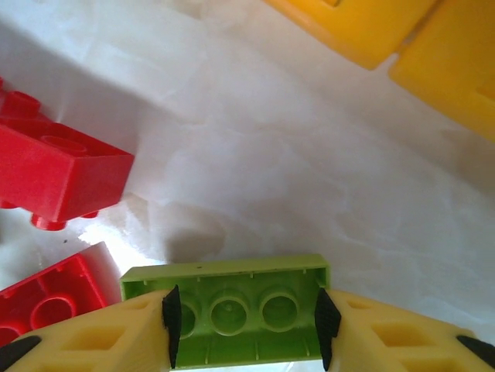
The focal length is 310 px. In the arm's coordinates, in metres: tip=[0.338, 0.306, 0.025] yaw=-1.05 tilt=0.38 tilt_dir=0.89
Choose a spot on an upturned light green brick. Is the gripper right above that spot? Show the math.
Upturned light green brick: pixel (233, 280)
Where the gripper would land: (251, 297)
Error right in the picture ≈ -0.006 m
Error up in the picture ≈ 0.005 m
Picture right, in the arm's axes = (cos(yaw), sin(yaw)) = (cos(-1.05), sin(-1.05)) = (0.498, -0.867)
Picture up, in the arm's axes = (-sin(yaw), cos(yaw)) = (0.867, 0.498)
Move = error right × picture right + error up × picture up = -0.006 × (0.498, -0.867) + 0.005 × (0.867, 0.498) = (0.001, 0.008) m
Target = tip + move = (0.338, 0.306) + (0.001, 0.008) = (0.339, 0.314) m
Distance to move = √(0.001² + 0.008²) = 0.008 m
Lined up (within 0.02 m)? 0.008 < 0.02, so yes
